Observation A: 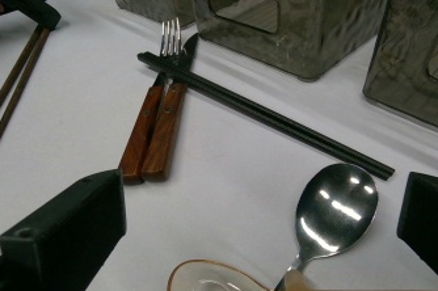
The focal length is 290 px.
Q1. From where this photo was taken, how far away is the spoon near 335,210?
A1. 141 millimetres.

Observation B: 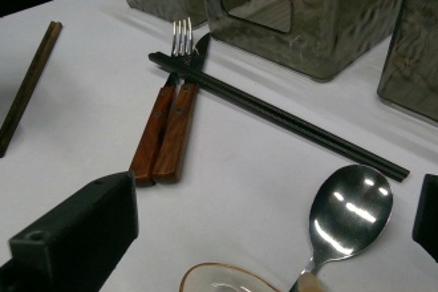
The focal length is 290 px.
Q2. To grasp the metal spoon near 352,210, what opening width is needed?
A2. 35 millimetres.

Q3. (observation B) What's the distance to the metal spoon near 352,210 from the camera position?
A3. 141 millimetres.

